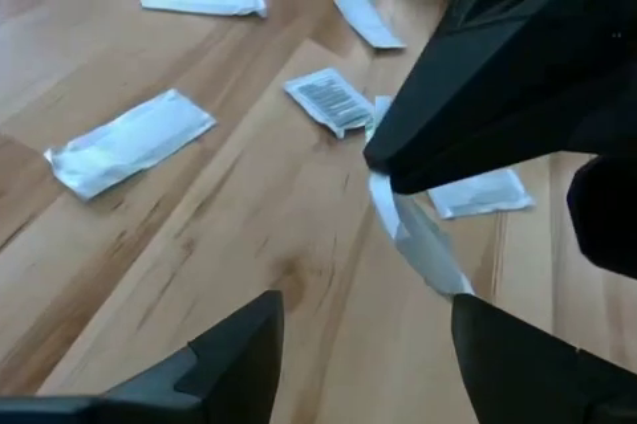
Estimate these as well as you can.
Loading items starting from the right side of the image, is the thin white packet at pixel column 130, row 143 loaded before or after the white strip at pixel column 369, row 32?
After

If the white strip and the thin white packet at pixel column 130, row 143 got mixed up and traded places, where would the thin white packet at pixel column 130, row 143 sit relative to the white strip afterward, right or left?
Right

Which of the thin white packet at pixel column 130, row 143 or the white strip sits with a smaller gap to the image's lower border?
The thin white packet

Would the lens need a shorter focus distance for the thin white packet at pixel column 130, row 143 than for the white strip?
Yes

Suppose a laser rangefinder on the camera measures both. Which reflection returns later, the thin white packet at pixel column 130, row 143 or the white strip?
The white strip

